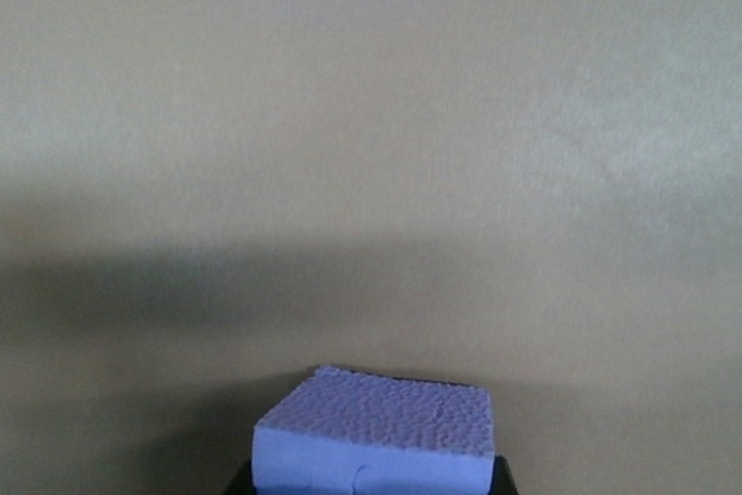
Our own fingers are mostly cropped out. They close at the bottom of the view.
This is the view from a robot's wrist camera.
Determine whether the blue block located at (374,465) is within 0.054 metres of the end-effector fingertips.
yes
